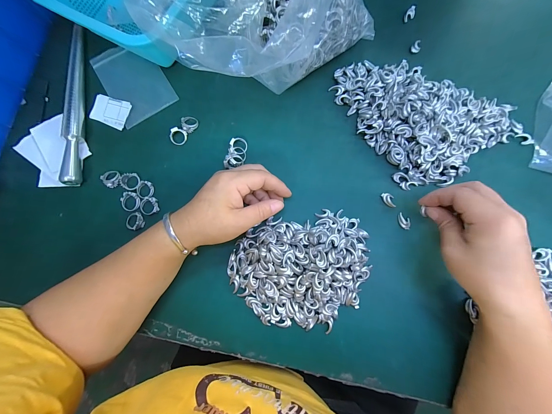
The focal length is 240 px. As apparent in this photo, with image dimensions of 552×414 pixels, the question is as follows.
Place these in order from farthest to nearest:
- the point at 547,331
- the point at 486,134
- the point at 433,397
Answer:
the point at 486,134 > the point at 433,397 > the point at 547,331

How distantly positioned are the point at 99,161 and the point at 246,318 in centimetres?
28.1

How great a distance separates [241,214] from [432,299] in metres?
0.238

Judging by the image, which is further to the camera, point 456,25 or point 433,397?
point 456,25

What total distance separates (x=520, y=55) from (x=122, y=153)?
55.2 cm

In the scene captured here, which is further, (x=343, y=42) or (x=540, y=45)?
(x=540, y=45)

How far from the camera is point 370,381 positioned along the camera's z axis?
257 millimetres

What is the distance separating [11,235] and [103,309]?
0.226 metres

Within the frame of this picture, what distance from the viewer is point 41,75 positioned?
333 millimetres

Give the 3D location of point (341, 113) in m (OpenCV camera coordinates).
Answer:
(0.087, -0.123, 0.315)

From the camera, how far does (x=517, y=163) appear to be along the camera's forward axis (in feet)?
0.967

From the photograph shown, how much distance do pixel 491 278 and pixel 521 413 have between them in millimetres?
106

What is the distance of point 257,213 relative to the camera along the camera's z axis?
250 millimetres

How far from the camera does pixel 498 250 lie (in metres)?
0.196

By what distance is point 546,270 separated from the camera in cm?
26.5

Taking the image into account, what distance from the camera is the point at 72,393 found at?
0.203 meters

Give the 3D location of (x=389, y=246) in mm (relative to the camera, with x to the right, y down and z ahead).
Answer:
(135, 47, 284)

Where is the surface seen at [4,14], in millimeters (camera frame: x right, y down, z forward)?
(-329, -232, 287)

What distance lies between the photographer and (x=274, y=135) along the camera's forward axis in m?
0.314

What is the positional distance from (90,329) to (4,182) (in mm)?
262

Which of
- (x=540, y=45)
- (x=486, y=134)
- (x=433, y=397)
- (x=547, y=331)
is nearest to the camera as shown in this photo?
(x=547, y=331)

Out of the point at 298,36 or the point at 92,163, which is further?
the point at 92,163

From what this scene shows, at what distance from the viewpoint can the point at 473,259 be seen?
20.8 centimetres
